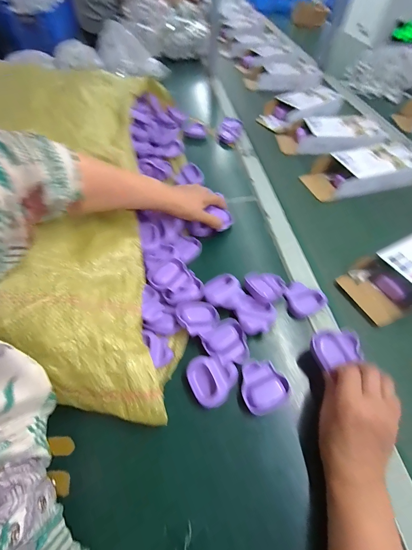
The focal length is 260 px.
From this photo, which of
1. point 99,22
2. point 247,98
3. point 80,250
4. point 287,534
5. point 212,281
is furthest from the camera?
point 99,22

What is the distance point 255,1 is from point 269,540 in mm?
2209

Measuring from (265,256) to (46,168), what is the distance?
0.459m

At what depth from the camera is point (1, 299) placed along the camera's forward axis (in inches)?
11.63

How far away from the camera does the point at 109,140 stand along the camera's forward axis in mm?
452

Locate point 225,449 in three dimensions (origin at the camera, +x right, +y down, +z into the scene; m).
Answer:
(0.023, 0.213, 0.321)

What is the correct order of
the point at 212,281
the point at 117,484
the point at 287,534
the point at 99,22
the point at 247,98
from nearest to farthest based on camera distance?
the point at 287,534
the point at 117,484
the point at 212,281
the point at 247,98
the point at 99,22

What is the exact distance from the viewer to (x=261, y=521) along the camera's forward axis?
10.85 inches

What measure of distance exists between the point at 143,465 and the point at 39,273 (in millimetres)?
268

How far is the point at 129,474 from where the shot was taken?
0.312 metres

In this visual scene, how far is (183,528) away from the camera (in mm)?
278

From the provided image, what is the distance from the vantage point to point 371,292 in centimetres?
43.7

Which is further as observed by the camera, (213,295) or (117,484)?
(213,295)

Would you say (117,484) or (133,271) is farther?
(133,271)

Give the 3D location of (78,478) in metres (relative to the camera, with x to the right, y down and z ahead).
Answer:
(-0.148, 0.236, 0.305)

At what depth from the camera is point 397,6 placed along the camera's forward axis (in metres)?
1.673

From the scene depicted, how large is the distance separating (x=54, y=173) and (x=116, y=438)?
0.329 metres

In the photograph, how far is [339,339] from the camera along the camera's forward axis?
14.00 inches

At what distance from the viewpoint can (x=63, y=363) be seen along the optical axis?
29.6 centimetres

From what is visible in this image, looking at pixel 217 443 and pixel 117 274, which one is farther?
pixel 117 274

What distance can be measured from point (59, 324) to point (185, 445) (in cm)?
21.2

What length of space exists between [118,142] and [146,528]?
1.781 feet

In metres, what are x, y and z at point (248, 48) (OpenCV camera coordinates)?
(0.172, -0.914, 1.059)
